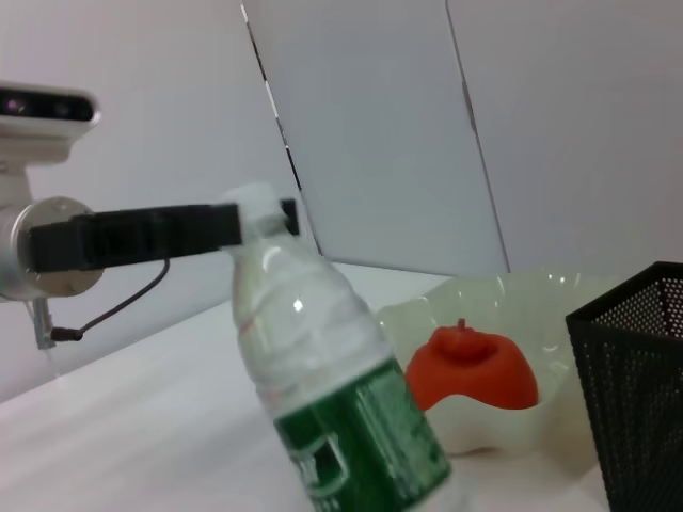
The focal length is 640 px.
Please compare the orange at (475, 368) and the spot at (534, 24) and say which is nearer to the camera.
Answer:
orange at (475, 368)
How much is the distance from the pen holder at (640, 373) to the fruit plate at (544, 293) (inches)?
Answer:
9.6
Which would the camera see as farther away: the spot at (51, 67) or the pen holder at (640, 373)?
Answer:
spot at (51, 67)
